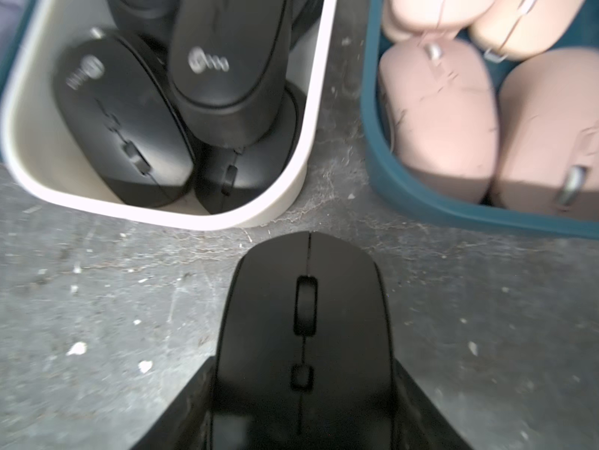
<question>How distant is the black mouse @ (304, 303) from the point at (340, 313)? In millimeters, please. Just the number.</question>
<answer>11</answer>
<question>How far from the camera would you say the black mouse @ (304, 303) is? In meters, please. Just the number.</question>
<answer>0.080</answer>
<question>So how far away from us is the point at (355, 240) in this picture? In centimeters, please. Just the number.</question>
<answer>16.4</answer>
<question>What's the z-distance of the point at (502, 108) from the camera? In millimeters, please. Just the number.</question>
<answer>154</answer>
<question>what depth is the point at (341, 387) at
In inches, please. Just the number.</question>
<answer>2.7</answer>
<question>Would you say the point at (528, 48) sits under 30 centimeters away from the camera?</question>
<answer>yep</answer>
